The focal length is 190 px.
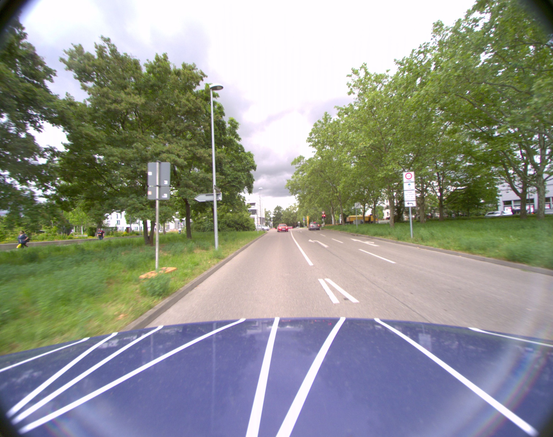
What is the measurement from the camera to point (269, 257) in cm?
885

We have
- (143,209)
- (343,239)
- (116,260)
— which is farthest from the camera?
(343,239)

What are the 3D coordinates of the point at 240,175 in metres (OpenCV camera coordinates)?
(-2.89, -3.49, 15.17)

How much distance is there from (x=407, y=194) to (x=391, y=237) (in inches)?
131

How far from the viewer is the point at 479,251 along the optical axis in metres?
6.86

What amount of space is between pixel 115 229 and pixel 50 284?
30231 mm

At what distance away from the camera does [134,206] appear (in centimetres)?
850

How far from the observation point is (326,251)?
9.83 m

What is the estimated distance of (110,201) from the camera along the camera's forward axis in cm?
979

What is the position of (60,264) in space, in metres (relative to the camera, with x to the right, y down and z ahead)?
(-7.47, 1.52, 6.67)

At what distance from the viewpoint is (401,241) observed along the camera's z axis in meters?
11.2

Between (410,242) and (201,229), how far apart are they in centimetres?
3126

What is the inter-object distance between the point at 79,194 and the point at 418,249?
17.9m

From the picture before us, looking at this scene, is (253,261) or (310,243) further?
(310,243)

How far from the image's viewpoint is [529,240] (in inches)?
311

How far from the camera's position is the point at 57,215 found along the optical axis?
703 cm

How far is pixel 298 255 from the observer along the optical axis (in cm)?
901

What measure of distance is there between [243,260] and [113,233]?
101ft

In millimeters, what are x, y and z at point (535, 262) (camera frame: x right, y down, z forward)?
(6982, 1132, 5266)

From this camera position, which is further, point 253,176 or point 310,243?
point 253,176

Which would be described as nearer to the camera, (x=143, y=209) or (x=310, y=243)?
(x=143, y=209)

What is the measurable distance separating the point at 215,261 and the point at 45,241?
77.6 ft

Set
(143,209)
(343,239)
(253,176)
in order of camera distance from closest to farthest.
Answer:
(143,209)
(343,239)
(253,176)
